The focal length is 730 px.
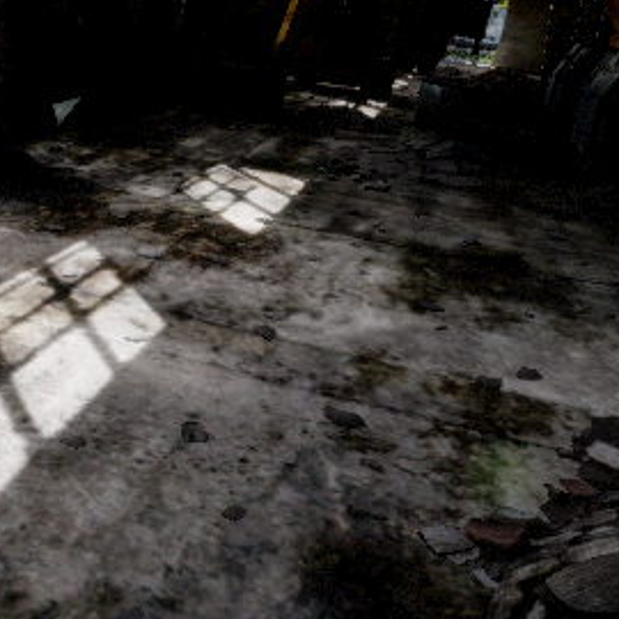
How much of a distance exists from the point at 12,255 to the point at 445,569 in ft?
13.0

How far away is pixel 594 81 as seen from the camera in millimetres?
16174

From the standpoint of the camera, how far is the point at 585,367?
519cm

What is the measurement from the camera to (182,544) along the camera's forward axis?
2.79 m

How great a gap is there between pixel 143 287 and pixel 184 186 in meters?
3.23

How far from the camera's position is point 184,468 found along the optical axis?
3259mm

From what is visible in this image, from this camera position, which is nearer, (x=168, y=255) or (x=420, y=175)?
(x=168, y=255)

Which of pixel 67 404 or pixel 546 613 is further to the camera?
pixel 67 404

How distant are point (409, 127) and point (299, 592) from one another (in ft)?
45.3

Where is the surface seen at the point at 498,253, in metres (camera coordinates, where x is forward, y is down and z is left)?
(7.54, -0.52, -1.75)

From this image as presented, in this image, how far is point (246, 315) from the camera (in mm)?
5049

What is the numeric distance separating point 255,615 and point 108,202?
5.38 meters

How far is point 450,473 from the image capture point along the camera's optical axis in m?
3.66

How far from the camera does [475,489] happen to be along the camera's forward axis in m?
3.57

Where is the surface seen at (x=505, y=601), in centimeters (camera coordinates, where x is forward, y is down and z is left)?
(277, 107, -69)

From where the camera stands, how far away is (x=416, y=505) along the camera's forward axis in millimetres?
3354

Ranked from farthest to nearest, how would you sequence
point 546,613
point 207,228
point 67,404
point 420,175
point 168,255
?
point 420,175 > point 207,228 > point 168,255 > point 67,404 > point 546,613

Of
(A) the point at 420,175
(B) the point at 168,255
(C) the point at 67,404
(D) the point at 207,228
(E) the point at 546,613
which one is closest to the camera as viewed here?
(E) the point at 546,613

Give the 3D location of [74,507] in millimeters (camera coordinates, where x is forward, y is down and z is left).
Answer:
(2854, 817, 969)

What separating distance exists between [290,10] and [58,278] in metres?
24.5

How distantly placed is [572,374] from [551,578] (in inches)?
96.9

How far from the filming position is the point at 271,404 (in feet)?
13.0
